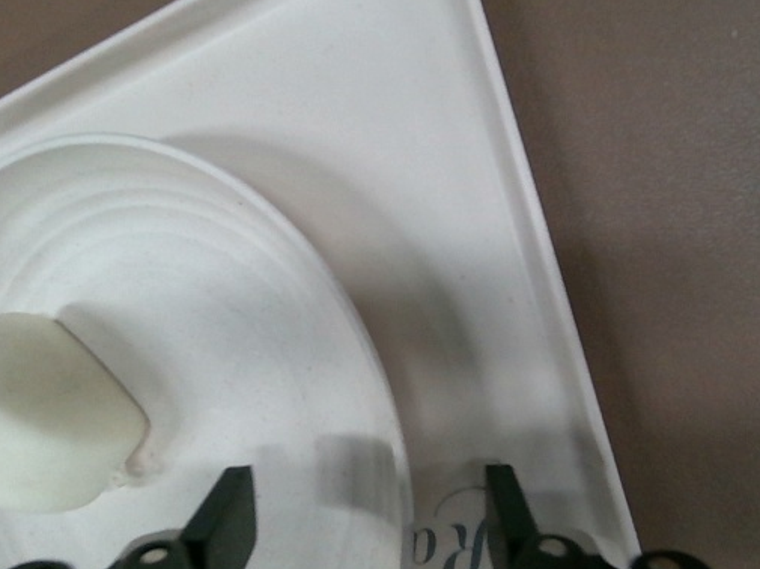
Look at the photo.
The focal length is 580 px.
Which side of the bun is its far side from the gripper, right or left, as the camera sees it?

Left

Does the bun lie within pixel columns width / 2 to width?

No

